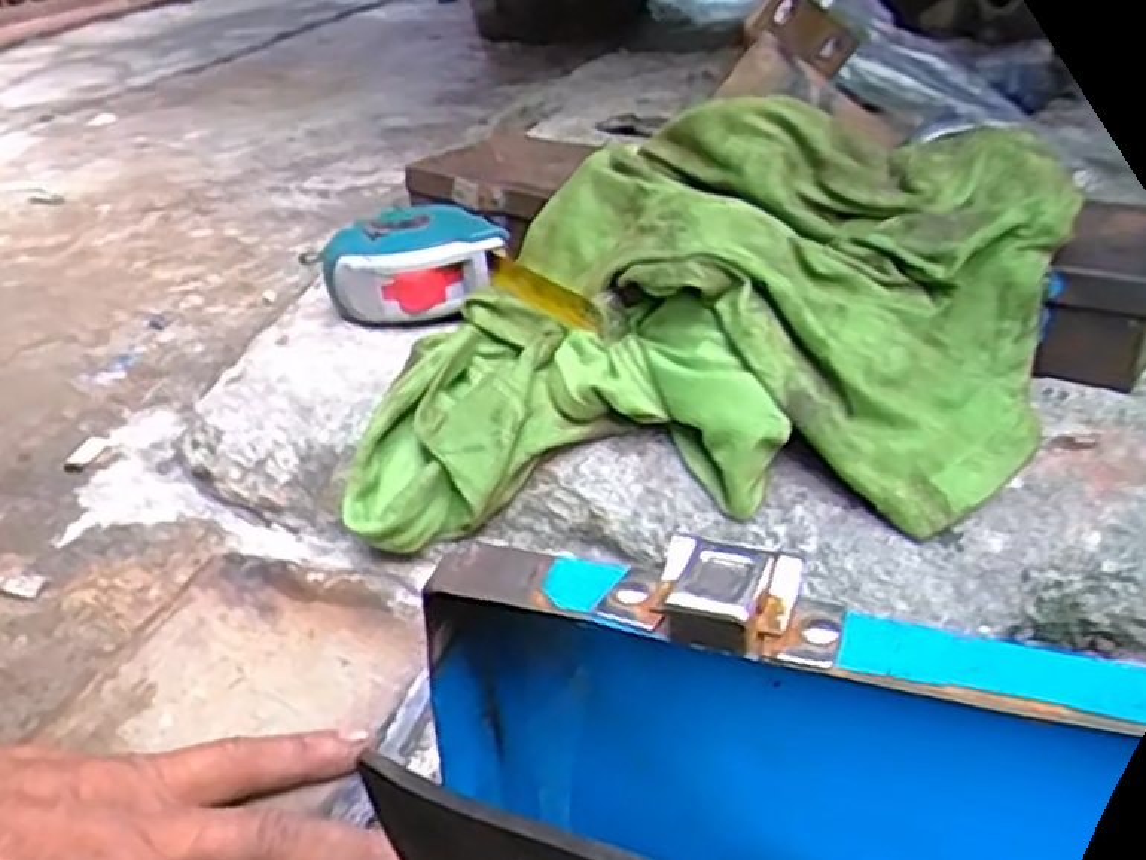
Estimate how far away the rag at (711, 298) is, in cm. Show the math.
Edge pixels: (355, 451), (1041, 428)
Actual size ≈ 30.4 cm
Size in pixels = √((1041 - 355)² + (451 - 428)²) = 686 px
Focal length ≈ 1070 px
Depth = focal length × actual size / size in pixels = 1070 × 30.4 / 686 = 47.4 cm
